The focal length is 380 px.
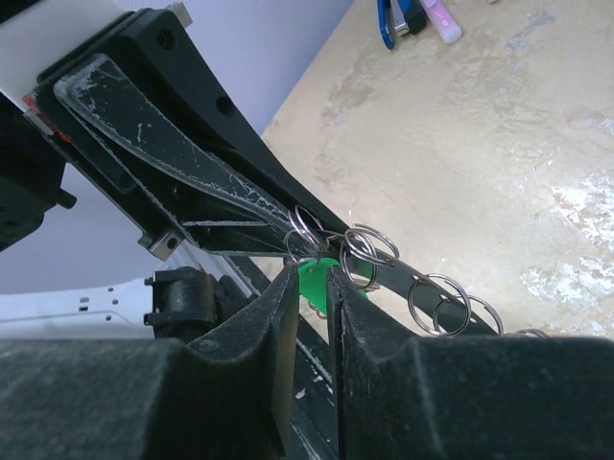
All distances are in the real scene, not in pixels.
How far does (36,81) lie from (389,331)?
15.2 centimetres

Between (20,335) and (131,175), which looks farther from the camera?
(20,335)

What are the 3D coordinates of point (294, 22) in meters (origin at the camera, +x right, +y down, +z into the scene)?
(-0.034, -0.374, 0.657)

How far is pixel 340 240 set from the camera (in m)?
0.160

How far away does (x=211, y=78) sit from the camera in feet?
0.509

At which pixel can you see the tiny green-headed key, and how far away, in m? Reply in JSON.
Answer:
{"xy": [317, 276], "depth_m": 0.159}

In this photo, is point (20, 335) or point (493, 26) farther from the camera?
point (493, 26)

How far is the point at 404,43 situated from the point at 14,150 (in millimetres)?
522

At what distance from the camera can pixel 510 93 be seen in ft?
1.391

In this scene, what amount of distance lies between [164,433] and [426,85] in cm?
54.4

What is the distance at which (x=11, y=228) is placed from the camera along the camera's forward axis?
23.4 cm

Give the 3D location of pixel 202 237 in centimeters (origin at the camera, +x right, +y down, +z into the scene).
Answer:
(-5.6, 0.1, 19.1)

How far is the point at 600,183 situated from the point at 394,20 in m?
0.381

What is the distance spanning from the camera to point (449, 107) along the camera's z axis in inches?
18.44

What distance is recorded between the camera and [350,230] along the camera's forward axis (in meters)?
0.162

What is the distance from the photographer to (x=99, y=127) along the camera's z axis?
0.435 feet

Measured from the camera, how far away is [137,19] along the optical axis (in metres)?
0.143

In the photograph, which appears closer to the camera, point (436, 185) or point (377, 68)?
point (436, 185)
